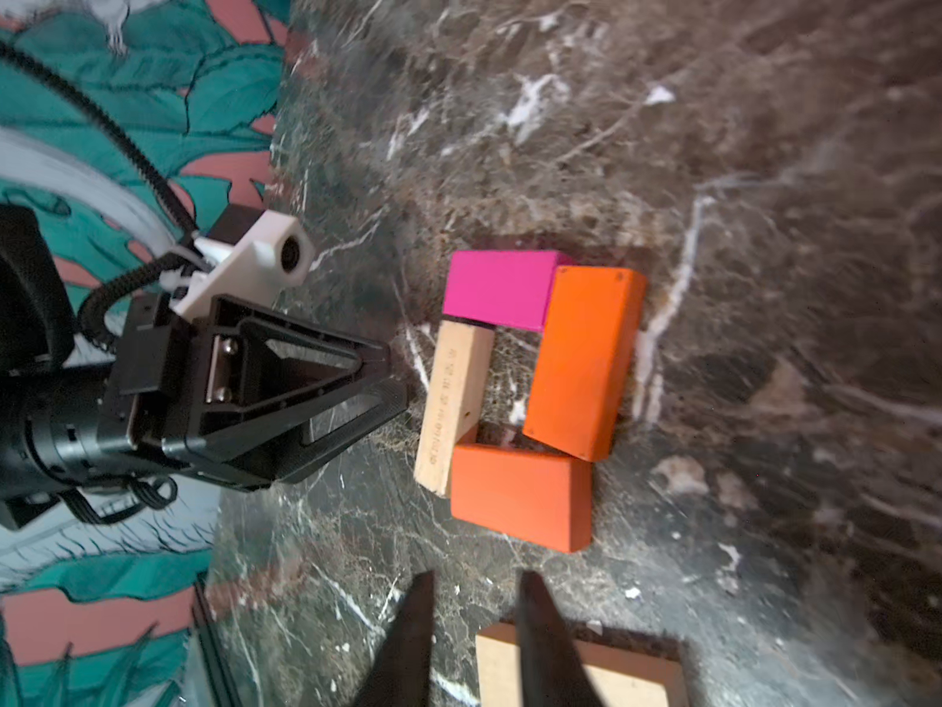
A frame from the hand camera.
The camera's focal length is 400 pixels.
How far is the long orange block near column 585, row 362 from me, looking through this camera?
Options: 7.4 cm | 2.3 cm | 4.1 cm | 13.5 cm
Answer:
13.5 cm
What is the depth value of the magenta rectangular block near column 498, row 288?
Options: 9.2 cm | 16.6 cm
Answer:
16.6 cm
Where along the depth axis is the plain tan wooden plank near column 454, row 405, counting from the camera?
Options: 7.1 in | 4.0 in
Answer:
7.1 in
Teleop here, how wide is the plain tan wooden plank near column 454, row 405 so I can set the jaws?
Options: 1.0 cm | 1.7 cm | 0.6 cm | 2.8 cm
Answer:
2.8 cm
